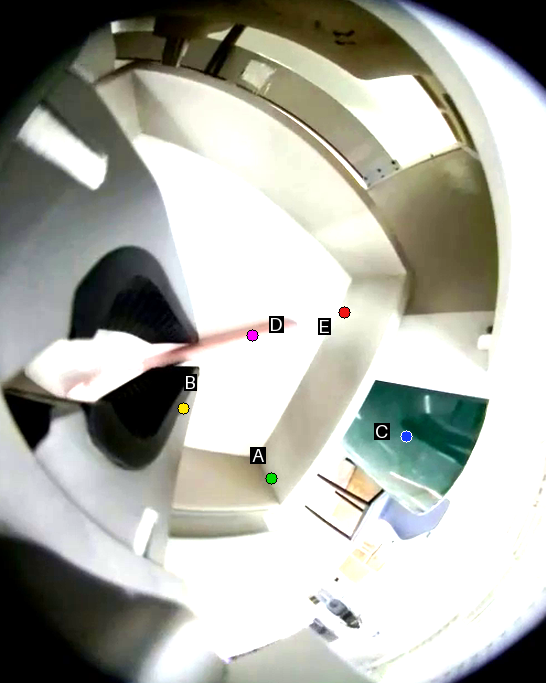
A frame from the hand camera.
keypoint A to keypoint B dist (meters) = 0.107
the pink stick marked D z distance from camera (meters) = 0.114
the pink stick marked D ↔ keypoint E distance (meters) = 0.088
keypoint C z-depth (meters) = 0.232
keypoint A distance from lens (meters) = 0.123
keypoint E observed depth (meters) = 0.144
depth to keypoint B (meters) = 0.081
